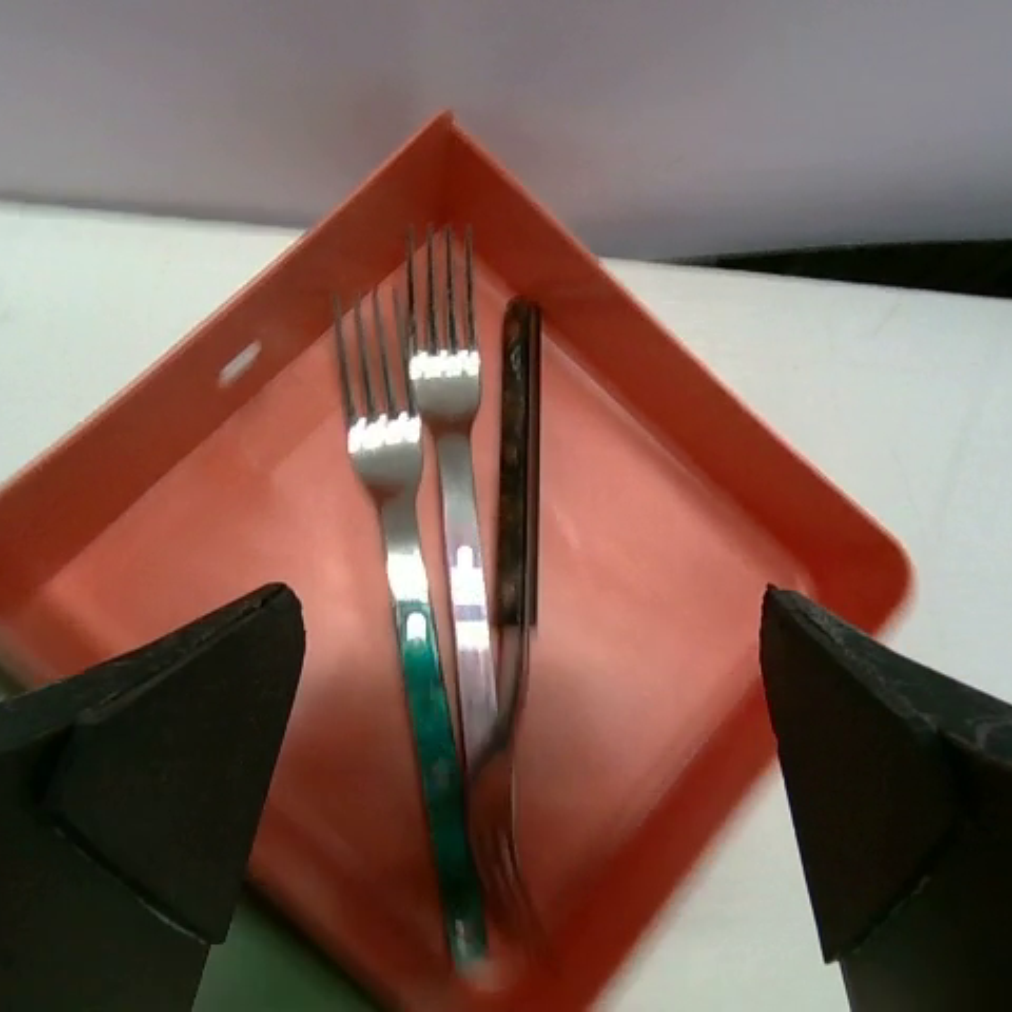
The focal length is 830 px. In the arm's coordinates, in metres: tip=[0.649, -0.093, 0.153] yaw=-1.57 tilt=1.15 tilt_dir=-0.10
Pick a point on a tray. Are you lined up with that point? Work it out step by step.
Tray: pixel (209, 485)
Going straight down, the gripper lands at: (462, 660)
Offset right in the image ≈ -0.085 m
Offset up in the image ≈ 0.056 m
Image right, in the arm's axes = (cos(yaw), sin(yaw)) = (cos(-1.57), sin(-1.57)) = (0.001, -1.000)
Image up, in the arm's axes = (-sin(yaw), cos(yaw)) = (1.000, 0.001)
Move = offset right * image right + offset up * image up = -0.085 * (0.001, -1.000) + 0.056 * (1.000, 0.001) = (0.056, 0.085) m
New position = tip + move = (0.649, -0.093) + (0.056, 0.085) = (0.705, -0.008) m
Length of the move = sqrt(0.056^2 + 0.085^2) = 0.102 m
Lined up (within 0.02 m)? 0.102 >= 0.02, so no
